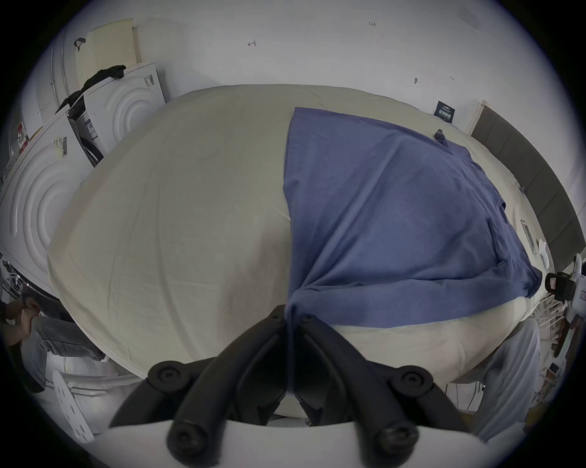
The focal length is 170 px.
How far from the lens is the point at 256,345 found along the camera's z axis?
6.7 cm

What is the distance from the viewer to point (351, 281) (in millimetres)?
155

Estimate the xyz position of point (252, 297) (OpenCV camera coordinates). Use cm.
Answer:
(-3.8, 5.8, 15.0)

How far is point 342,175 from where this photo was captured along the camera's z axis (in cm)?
23.0

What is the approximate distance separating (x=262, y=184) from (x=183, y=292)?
0.165 meters

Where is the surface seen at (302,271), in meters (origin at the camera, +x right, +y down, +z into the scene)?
(0.009, 0.035, 0.161)

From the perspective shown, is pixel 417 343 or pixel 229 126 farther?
pixel 229 126

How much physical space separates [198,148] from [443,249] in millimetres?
447

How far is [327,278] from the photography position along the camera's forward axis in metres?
0.151

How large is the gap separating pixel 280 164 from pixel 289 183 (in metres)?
0.047

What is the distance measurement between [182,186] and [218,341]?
0.740ft

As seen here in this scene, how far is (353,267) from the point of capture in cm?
15.9

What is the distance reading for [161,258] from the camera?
166mm

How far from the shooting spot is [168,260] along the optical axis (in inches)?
6.50

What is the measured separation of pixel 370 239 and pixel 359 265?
1.37 inches

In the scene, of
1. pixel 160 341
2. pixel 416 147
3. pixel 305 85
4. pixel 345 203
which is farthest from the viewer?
pixel 305 85

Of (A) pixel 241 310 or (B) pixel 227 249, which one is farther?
(B) pixel 227 249

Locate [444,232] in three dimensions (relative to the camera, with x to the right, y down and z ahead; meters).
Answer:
(0.216, -0.004, 0.186)

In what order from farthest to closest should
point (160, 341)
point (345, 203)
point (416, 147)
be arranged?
1. point (416, 147)
2. point (345, 203)
3. point (160, 341)

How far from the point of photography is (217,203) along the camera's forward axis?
0.208 m

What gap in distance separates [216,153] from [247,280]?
0.790 feet

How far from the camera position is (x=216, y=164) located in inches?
9.95
